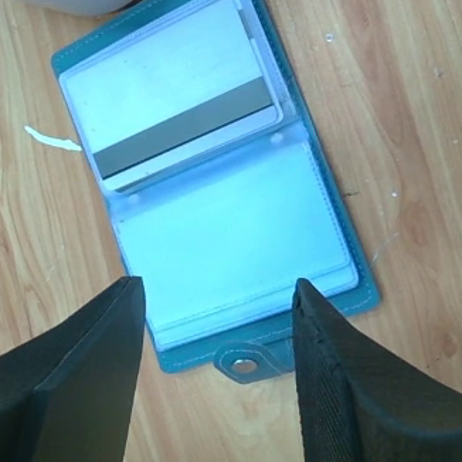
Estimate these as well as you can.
**Question:** Would you mind estimating how wide the wallet is in cm? Tell me briefly.
**Answer:** The wallet: about 10.0 cm.

**Question:** I'd like the real length of the wallet, please. Measure in cm. Tell me briefly.
**Answer:** 17.2 cm or so.

**Question:** From the camera's point of view, which is nearer: the wallet or the small white scrap near column 48, row 141? Answer in a sentence.
**Answer:** The wallet is closer.

**Question:** Please estimate how far the small white scrap near column 48, row 141 lies from the wallet near column 182, row 94. Measure in cm. Tell me briefly.
**Answer:** Roughly 8.0 cm.

